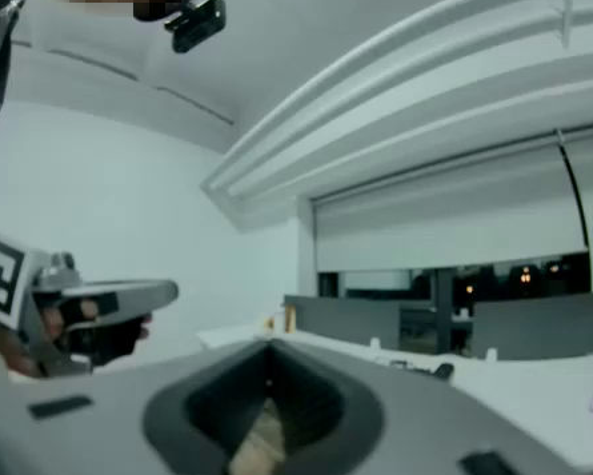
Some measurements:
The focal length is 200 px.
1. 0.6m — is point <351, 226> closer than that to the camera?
nope
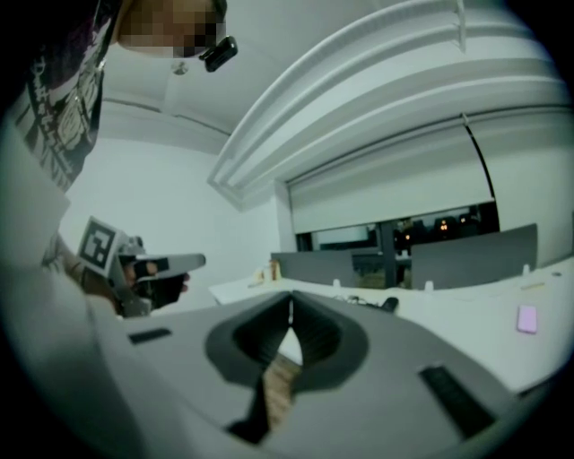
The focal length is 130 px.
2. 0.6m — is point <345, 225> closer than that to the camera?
nope
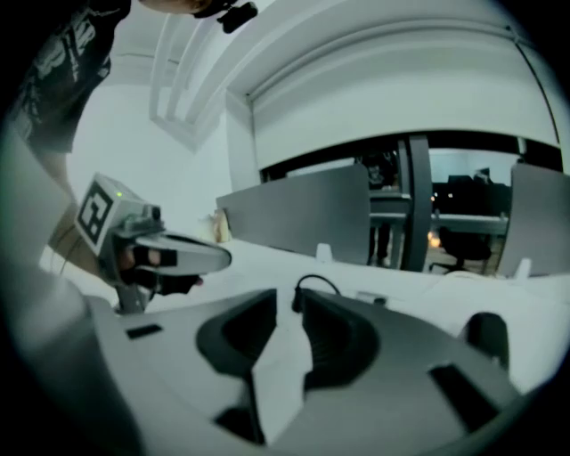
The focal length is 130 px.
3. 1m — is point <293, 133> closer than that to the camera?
yep
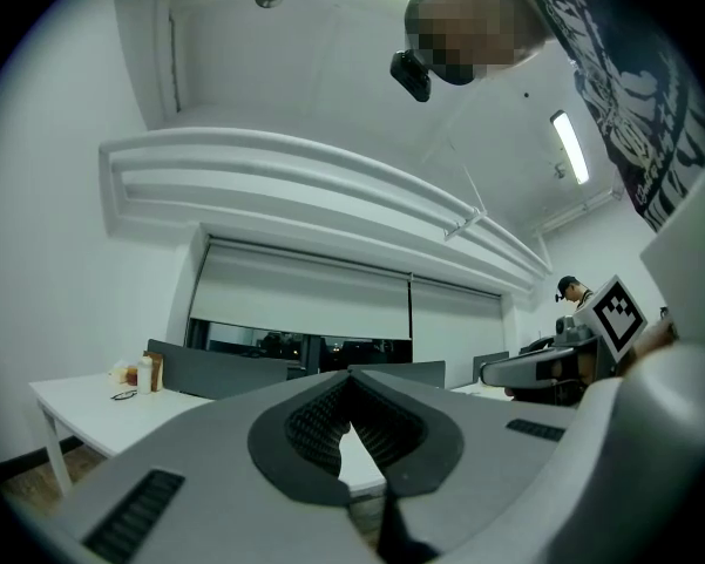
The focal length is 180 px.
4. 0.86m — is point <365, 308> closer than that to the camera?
nope
